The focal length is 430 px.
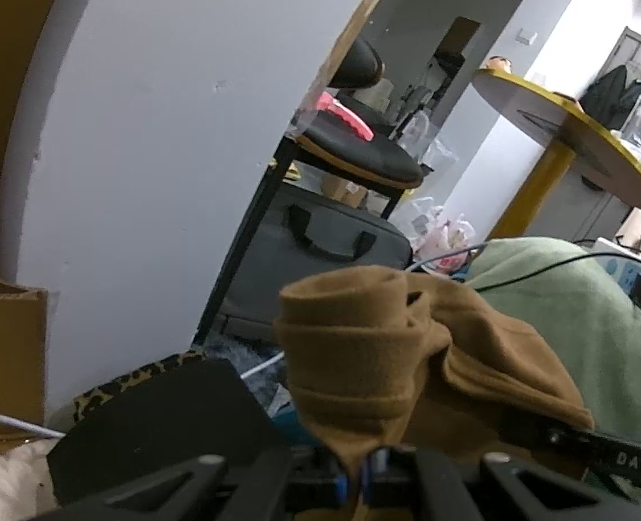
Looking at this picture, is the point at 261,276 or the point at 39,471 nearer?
the point at 39,471

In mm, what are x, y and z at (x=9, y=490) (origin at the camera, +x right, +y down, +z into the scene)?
(-329, 217, 296)

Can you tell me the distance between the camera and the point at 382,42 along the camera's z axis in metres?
2.825

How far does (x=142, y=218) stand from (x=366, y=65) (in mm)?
752

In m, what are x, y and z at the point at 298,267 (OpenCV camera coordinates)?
(-0.043, 0.013, 0.808)

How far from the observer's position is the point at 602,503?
56mm

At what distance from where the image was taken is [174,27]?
312 millimetres

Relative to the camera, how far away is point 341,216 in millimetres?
788

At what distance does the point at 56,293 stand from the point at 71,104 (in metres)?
0.184

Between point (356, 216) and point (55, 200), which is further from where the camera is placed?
point (356, 216)

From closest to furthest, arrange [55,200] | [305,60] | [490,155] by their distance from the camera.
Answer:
[55,200] → [305,60] → [490,155]

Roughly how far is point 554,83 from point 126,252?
203.4 cm

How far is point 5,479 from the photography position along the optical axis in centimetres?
30.3

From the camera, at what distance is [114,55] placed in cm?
29.3

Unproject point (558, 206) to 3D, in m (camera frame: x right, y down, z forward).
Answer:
(1.365, -0.357, 2.161)

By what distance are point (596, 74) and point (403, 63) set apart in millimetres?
1413

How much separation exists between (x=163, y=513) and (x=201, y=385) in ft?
1.266

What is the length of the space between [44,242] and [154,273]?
5.37 inches

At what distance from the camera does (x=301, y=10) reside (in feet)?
1.195

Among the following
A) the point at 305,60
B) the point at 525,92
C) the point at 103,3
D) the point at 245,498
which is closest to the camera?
the point at 245,498

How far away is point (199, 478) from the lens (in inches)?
3.08

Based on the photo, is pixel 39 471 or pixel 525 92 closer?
pixel 39 471

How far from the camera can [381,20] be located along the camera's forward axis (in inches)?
109.03
